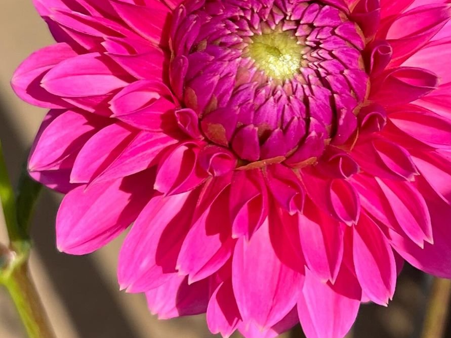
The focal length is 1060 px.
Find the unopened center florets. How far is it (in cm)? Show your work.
Pixel: (269, 67)
Edge pixels: (181, 3), (355, 129)
Size in pixels = sqrt((355 - 181)**2 + (129 - 3)**2) = 215 px
Real size ~ 4.0 cm
Depth = focal length * real size / size in pixels = 1060 * 4.0 / 215 = 19.7 cm
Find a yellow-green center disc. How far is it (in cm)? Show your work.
Pixel: (276, 53)
Edge pixels: (251, 41), (299, 67)
Size in pixels = sqrt((299 - 251)**2 + (67 - 41)**2) = 55 px
Real size ~ 1.1 cm
Depth = focal length * real size / size in pixels = 1060 * 1.1 / 55 = 21.2 cm
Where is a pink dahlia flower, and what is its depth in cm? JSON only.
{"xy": [271, 89], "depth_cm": 20.0}
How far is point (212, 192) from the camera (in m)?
0.190
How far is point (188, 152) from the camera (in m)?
0.193
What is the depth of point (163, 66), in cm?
19.8
